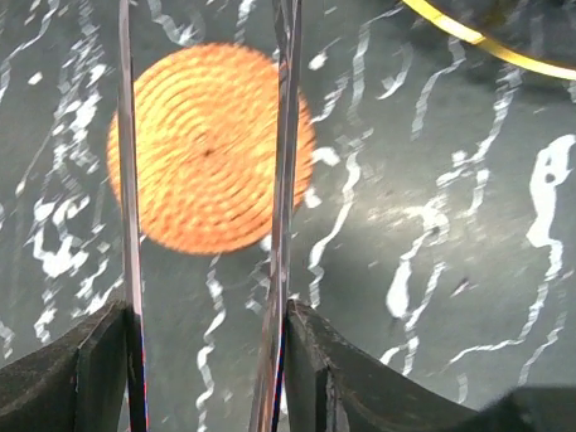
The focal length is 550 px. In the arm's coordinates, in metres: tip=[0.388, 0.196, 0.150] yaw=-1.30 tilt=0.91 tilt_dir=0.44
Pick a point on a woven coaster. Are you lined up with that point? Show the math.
Woven coaster: pixel (207, 96)
Spot straight below the gripper: (270, 287)
Offset right in the image: about -0.030 m
Offset up in the image: about 0.098 m
Image right, in the arm's axes = (cos(yaw), sin(yaw)) = (cos(-1.30), sin(-1.30)) = (0.267, -0.964)
Image up, in the arm's axes = (-sin(yaw), cos(yaw)) = (0.964, 0.267)
Move = offset right * image right + offset up * image up = -0.030 * (0.267, -0.964) + 0.098 * (0.964, 0.267) = (0.086, 0.055) m
Goal = tip + move = (0.388, 0.196) + (0.086, 0.055) = (0.474, 0.251) m
Length of the move = sqrt(0.086^2 + 0.055^2) = 0.102 m
Lined up (within 0.02 m)? 0.102 >= 0.02, so no
